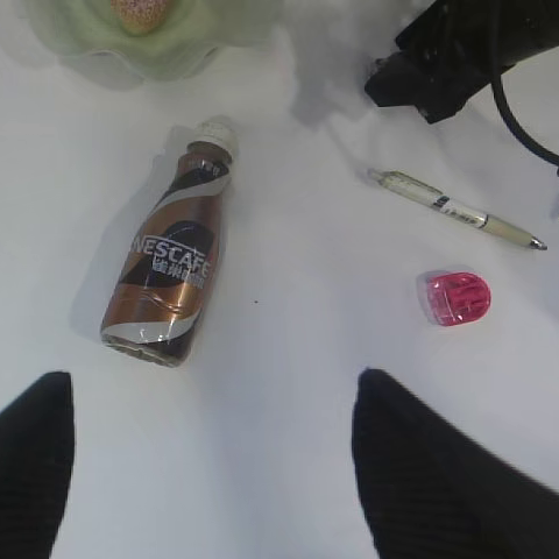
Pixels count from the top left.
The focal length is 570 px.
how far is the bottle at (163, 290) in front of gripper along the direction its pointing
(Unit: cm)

21.3 centimetres

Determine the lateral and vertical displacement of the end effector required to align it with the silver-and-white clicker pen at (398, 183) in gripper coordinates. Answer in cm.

right by 14.3 centimetres / down by 3.0 centimetres

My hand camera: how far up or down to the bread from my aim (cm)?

up by 8.6 centimetres

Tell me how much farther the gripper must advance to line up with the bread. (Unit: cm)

33.8 centimetres

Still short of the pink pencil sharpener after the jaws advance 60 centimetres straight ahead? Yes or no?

no

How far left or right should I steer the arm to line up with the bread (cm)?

left by 5.6 centimetres

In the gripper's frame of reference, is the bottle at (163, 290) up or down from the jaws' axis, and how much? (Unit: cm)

down by 6.8 centimetres

